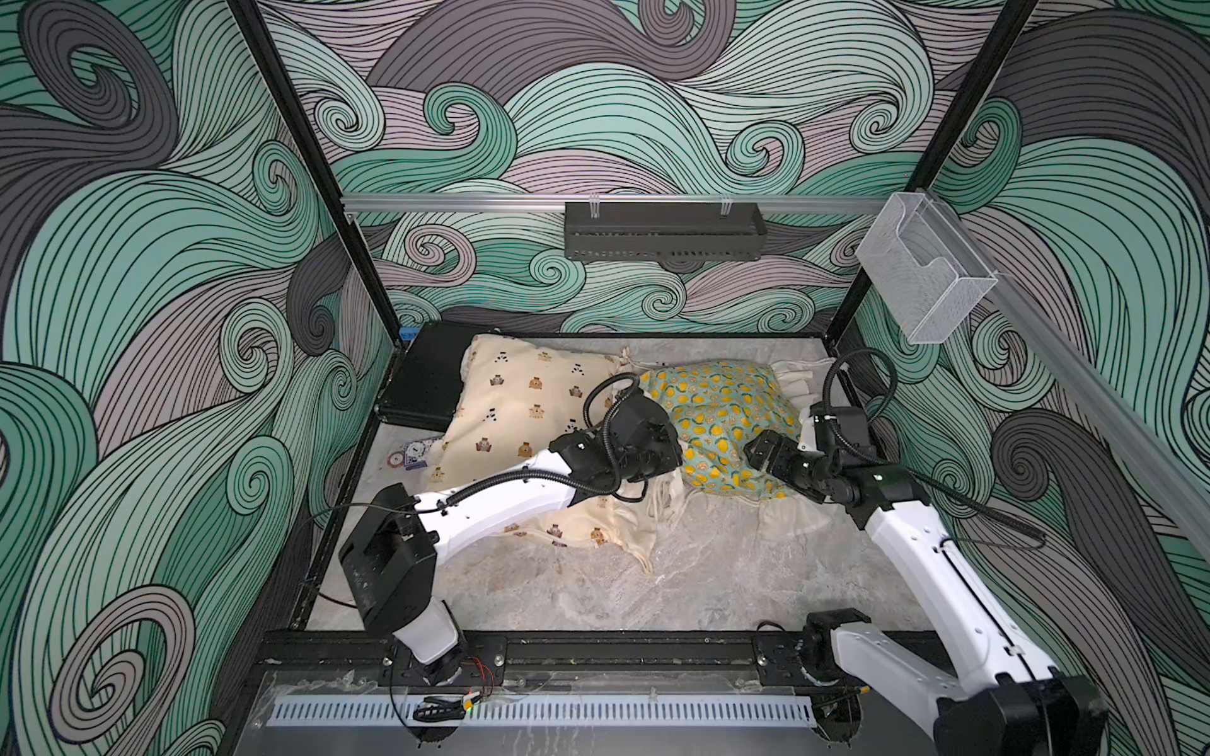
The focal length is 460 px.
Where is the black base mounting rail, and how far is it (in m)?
(539, 659), 0.762 m
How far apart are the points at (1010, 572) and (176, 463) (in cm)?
127.2
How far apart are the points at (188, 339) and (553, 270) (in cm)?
71.2
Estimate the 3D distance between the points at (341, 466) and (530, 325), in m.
0.565
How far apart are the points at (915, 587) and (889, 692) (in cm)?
15.9
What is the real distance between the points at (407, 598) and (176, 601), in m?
0.433
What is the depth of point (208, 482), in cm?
67.5
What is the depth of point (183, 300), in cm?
62.8
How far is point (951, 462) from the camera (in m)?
0.875
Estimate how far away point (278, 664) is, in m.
0.755
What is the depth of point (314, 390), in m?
0.924
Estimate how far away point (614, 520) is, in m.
0.889
